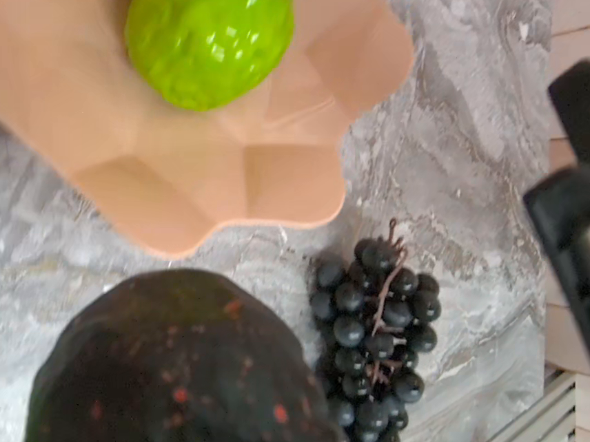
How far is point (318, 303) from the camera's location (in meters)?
0.33

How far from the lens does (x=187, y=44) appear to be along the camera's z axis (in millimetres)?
182

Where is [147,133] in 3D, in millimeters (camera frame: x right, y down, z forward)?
(-71, -39, 210)

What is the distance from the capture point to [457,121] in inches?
18.27

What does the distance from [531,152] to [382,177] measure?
0.27m

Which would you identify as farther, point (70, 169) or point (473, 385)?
point (473, 385)

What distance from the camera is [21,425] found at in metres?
0.19

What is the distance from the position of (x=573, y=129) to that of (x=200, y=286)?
0.17 m

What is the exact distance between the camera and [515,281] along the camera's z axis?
0.57 meters

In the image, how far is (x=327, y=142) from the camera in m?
0.26

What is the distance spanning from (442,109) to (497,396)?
0.29 m

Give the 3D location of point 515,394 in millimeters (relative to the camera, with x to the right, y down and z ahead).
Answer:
(227, 176, 594)

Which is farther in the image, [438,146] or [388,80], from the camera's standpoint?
[438,146]

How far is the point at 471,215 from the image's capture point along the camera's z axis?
494 mm

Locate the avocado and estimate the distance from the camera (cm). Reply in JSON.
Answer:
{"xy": [181, 396], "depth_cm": 6.2}

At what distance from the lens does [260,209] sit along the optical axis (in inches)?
8.73

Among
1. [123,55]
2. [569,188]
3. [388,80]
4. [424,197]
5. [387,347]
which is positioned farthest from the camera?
[424,197]
